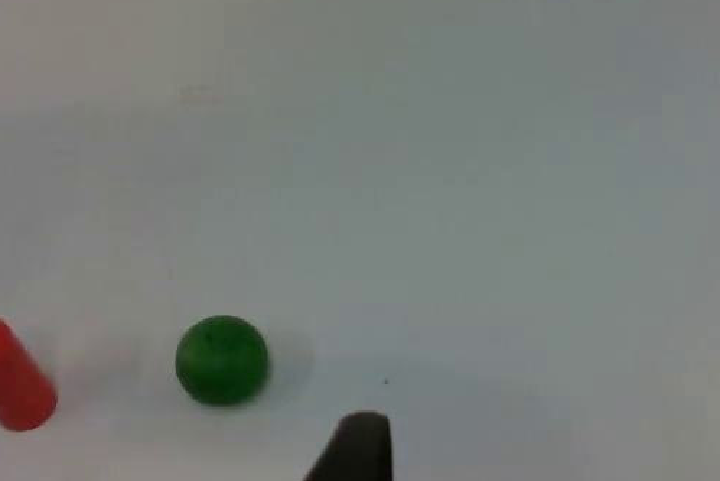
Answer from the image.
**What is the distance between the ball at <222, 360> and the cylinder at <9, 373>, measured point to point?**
It's about 0.093 m.

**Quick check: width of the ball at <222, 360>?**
0.044 m, roughly.

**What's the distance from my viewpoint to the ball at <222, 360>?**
Maybe 0.410 m.

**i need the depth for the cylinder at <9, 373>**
0.397 m, roughly.

